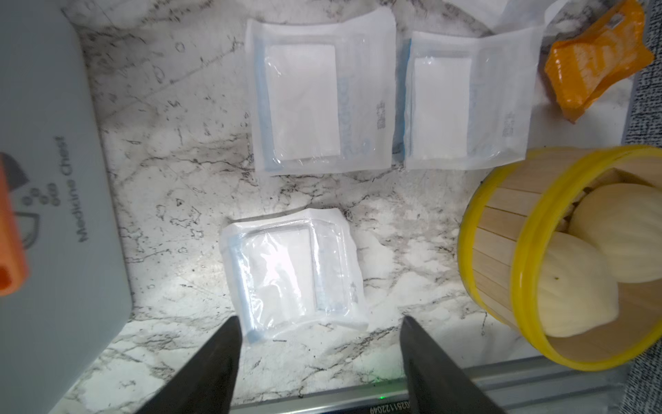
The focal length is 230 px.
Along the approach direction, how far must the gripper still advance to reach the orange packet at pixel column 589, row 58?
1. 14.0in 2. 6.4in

2. 6.4in

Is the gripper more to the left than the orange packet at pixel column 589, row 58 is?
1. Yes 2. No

1. Yes

